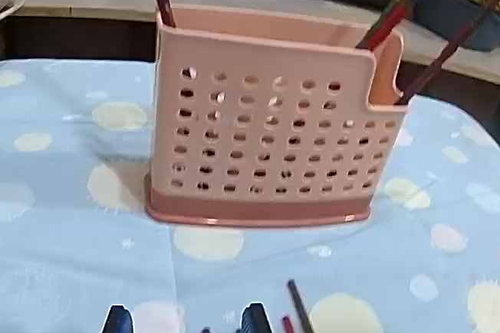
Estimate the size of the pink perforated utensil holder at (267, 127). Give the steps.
True size ~ 15.9 cm
Edge pixels: (271, 226), (286, 15)
Size in pixels = sqrt((286 - 271)**2 + (226 - 15)**2) = 212 px
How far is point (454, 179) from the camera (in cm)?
44.0
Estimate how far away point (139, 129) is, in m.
0.446
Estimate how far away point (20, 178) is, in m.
0.371
